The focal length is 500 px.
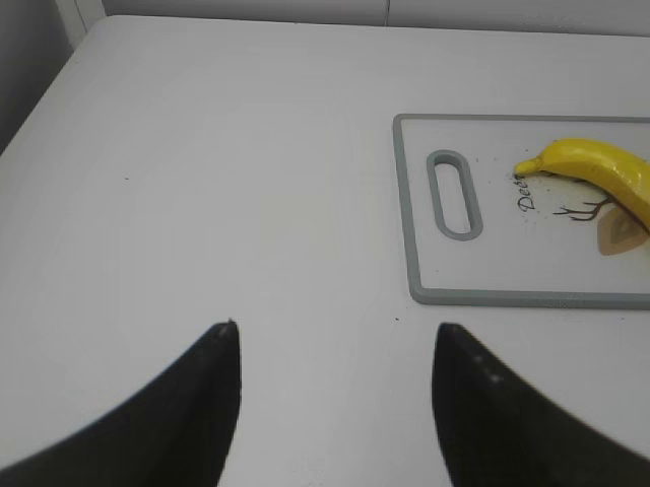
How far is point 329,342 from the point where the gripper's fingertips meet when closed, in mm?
250

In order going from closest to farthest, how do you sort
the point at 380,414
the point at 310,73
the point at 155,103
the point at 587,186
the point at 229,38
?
1. the point at 380,414
2. the point at 587,186
3. the point at 155,103
4. the point at 310,73
5. the point at 229,38

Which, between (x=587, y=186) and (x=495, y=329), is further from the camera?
(x=587, y=186)

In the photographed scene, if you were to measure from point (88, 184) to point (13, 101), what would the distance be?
0.719 ft

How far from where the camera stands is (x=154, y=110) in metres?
0.537

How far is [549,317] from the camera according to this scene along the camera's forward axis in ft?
1.255

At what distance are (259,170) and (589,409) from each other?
33.1 centimetres

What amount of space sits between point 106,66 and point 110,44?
0.049m

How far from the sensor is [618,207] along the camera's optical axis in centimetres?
44.5

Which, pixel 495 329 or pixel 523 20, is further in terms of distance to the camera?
pixel 523 20

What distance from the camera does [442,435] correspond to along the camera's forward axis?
4.42 inches

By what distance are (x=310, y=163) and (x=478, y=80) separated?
0.235 m

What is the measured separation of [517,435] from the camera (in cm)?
7.4

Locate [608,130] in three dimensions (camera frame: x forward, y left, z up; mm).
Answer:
(512, -286, 101)

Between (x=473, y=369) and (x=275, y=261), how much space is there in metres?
0.324

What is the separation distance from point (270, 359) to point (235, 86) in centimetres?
33.5

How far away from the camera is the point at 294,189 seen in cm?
46.3

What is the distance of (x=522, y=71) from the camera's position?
586mm

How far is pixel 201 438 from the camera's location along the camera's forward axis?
89 millimetres

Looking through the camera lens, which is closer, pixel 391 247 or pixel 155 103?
pixel 391 247

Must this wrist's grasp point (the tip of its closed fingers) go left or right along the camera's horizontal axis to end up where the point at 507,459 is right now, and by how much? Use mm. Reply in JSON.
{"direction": "right", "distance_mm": 25}

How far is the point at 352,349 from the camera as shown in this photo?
0.361m

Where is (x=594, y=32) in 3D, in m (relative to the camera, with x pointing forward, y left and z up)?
(0.653, -0.346, 0.255)

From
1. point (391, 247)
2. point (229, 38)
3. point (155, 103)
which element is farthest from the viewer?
point (229, 38)

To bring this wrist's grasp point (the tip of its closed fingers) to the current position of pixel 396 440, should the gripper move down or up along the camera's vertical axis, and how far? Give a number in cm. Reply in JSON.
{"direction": "down", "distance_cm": 10.4}

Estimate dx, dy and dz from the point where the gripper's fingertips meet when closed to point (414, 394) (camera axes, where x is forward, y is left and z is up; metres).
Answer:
(0.221, -0.057, -0.080)

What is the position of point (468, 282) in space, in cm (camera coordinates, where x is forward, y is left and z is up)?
(39.3, -11.1, -4.2)
